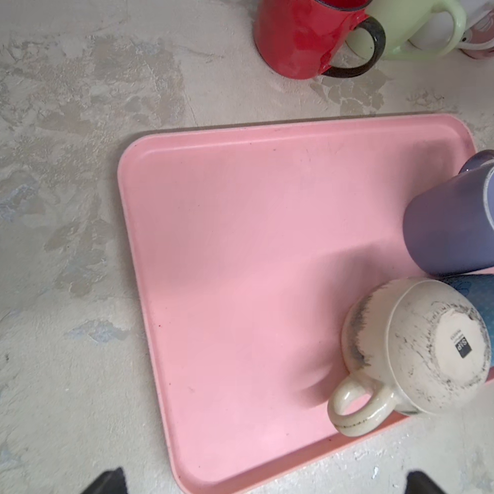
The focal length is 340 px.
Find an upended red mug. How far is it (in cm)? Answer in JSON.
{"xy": [312, 6], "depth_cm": 26.2}
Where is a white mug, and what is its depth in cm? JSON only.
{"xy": [416, 345], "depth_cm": 22.9}
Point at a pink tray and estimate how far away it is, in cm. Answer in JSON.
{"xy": [265, 213], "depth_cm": 30.4}
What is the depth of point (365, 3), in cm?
27.0
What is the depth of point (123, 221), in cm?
26.9
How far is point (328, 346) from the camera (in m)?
0.301
